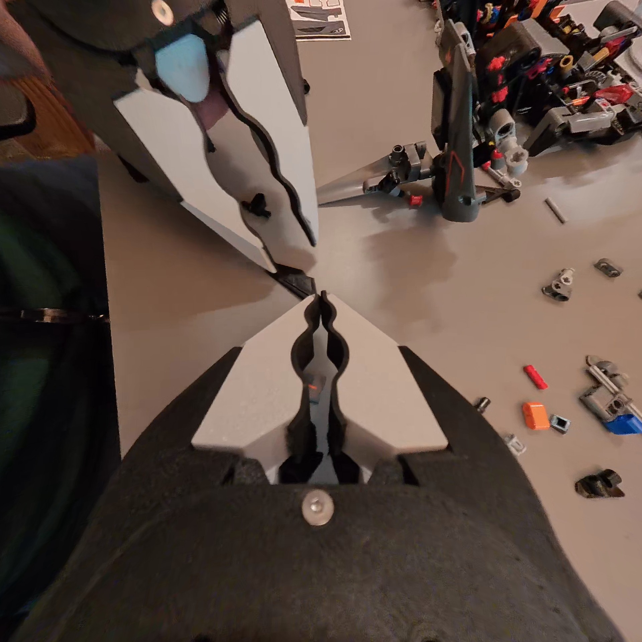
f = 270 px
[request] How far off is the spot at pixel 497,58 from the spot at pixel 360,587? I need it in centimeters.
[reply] 15.1 centimeters
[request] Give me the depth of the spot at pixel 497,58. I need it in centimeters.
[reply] 9.3 centimeters
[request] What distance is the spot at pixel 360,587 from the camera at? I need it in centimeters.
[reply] 4.1 centimeters
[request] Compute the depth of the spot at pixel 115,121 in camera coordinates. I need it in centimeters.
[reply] 11.1 centimeters
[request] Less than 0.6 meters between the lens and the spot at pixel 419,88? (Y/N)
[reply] Y
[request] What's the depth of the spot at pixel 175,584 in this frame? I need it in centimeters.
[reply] 4.1 centimeters
